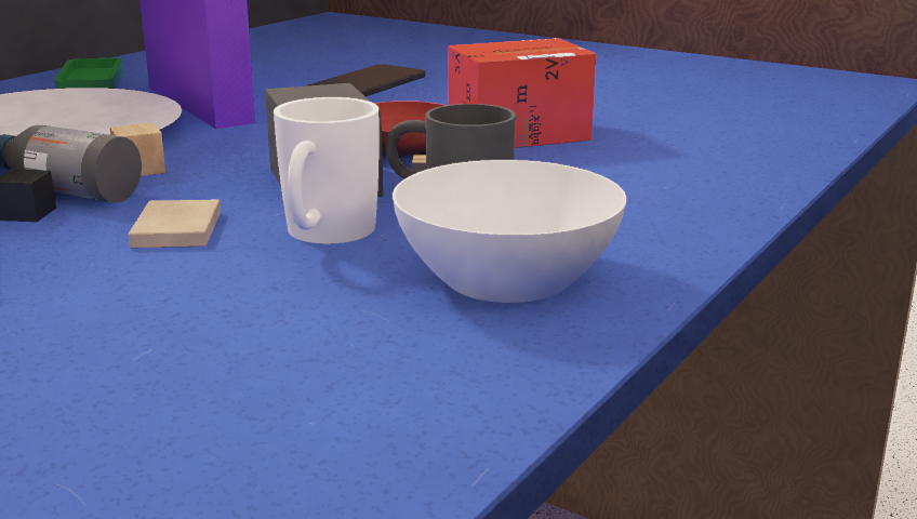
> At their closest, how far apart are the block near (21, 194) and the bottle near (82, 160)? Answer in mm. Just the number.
9
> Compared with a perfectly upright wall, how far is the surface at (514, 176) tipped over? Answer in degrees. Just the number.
16
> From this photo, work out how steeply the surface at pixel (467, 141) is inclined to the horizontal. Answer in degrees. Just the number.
90
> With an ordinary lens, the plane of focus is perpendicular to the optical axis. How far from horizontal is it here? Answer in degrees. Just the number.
68
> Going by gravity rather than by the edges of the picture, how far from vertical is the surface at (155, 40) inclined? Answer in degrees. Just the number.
0
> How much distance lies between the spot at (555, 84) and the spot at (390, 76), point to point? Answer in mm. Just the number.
328
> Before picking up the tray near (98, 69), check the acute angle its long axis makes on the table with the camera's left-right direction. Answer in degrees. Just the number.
79
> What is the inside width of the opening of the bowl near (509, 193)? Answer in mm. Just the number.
155
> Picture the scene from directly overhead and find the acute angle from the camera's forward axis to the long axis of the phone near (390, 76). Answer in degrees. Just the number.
32
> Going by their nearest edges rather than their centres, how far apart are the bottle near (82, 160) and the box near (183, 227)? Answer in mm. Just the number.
42
